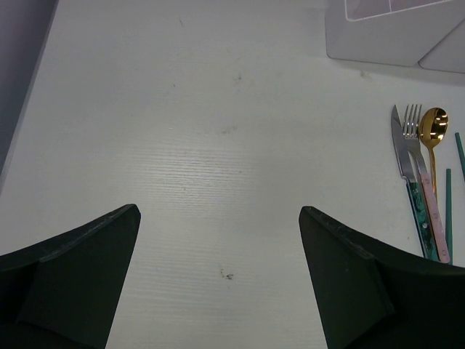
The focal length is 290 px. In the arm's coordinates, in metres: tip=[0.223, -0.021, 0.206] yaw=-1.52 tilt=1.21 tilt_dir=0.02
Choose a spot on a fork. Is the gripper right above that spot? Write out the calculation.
Fork: at (418, 145)
Going straight down, the gripper lands at: (213, 246)
Error right in the image ≈ 0.282 m
Error up in the image ≈ 0.139 m
Image right, in the arm's axes = (cos(yaw), sin(yaw)) = (cos(-1.52), sin(-1.52)) = (0.051, -0.999)
Image up, in the arm's axes = (-sin(yaw), cos(yaw)) = (0.999, 0.051)
Move = error right × image right + error up × image up = 0.282 × (0.051, -0.999) + 0.139 × (0.999, 0.051) = (0.153, -0.275) m
New position = tip + move = (0.223, -0.021) + (0.153, -0.275) = (0.376, -0.296) m
Length of the move = √(0.153² + (-0.275)²) = 0.315 m
Lined up (within 0.02 m)? 0.315 ≥ 0.02, so no
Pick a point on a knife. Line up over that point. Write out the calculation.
Knife: at (407, 171)
Going straight down, the gripper lands at: (213, 246)
Error right in the image ≈ 0.258 m
Error up in the image ≈ 0.101 m
Image right, in the arm's axes = (cos(yaw), sin(yaw)) = (cos(-1.52), sin(-1.52)) = (0.051, -0.999)
Image up, in the arm's axes = (-sin(yaw), cos(yaw)) = (0.999, 0.051)
Move = error right × image right + error up × image up = 0.258 × (0.051, -0.999) + 0.101 × (0.999, 0.051) = (0.114, -0.253) m
New position = tip + move = (0.223, -0.021) + (0.114, -0.253) = (0.337, -0.274) m
Length of the move = √(0.114² + (-0.253)²) = 0.277 m
Already lined up (within 0.02 m)? 0.277 ≥ 0.02, so no
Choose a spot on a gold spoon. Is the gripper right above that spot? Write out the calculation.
Gold spoon: at (434, 127)
Going straight down, the gripper lands at: (213, 246)
Error right in the image ≈ 0.298 m
Error up in the image ≈ 0.159 m
Image right, in the arm's axes = (cos(yaw), sin(yaw)) = (cos(-1.52), sin(-1.52)) = (0.051, -0.999)
Image up, in the arm's axes = (-sin(yaw), cos(yaw)) = (0.999, 0.051)
Move = error right × image right + error up × image up = 0.298 × (0.051, -0.999) + 0.159 × (0.999, 0.051) = (0.174, -0.290) m
New position = tip + move = (0.223, -0.021) + (0.174, -0.290) = (0.397, -0.311) m
Length of the move = √(0.174² + (-0.290)²) = 0.338 m
Lined up (within 0.02 m)? 0.338 ≥ 0.02, so no
